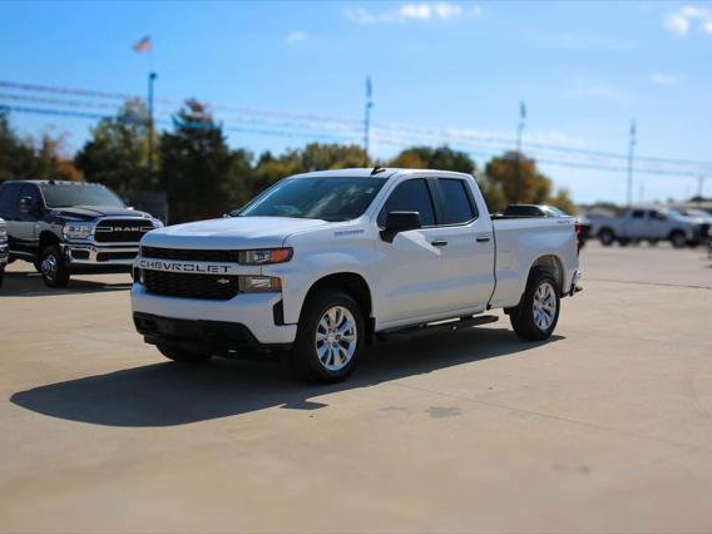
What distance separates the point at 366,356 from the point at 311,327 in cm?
190

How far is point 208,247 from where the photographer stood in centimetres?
687

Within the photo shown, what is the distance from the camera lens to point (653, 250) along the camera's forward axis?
125 ft

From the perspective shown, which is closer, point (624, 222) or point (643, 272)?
point (643, 272)

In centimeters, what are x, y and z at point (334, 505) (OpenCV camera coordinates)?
(-12, 128, 447)

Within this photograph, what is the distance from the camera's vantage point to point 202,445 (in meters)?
5.49

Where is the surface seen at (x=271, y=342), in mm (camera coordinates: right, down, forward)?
(-678, 608, 6700)

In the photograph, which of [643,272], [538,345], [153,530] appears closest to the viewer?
[153,530]

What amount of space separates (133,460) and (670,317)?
8852mm

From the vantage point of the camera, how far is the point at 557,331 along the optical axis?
10.5m

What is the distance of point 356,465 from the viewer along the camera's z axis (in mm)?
5098

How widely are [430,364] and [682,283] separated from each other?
1085 centimetres

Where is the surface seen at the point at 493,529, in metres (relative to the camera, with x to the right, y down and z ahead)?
(0.69, 1.31, 4.18)

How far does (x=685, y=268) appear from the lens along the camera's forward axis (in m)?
23.0

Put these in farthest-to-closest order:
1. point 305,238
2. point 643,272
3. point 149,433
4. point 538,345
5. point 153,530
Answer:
point 643,272
point 538,345
point 305,238
point 149,433
point 153,530

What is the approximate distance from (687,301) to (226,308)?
9.77m

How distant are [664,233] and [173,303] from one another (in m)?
39.0

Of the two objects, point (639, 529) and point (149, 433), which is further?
point (149, 433)

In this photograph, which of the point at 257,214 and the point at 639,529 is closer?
the point at 639,529

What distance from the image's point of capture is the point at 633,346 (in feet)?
30.8

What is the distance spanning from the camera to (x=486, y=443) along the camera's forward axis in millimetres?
5589

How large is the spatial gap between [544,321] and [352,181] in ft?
10.3

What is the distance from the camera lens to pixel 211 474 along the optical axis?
492cm
